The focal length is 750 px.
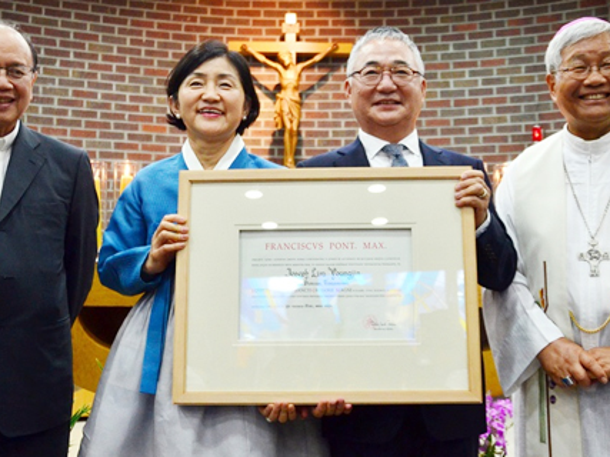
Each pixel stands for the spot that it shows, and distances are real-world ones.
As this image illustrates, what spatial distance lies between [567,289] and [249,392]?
0.98 meters

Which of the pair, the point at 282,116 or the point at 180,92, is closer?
the point at 180,92

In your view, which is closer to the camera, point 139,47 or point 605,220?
point 605,220

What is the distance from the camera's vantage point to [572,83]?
2.09 m

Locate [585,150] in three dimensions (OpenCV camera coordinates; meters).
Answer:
(0.85, -0.24, 2.25)

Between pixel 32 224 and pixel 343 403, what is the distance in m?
0.97

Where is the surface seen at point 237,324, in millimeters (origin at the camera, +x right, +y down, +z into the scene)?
(-165, 237, 1838)

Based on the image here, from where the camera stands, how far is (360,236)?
1.86 m

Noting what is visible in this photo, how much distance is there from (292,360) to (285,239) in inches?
11.8

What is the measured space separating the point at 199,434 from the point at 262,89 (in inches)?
198

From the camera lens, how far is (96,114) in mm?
6319

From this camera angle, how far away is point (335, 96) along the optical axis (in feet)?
21.7

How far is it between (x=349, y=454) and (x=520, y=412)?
60 centimetres

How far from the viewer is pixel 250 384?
180 centimetres

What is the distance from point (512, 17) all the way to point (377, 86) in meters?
4.74

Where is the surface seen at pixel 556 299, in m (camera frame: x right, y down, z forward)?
(0.72, 0.20, 2.13)

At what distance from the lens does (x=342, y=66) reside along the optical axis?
6574 mm

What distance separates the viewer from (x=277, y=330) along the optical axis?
183cm

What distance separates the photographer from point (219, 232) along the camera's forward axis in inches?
73.4

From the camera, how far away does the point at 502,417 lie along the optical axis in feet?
9.61
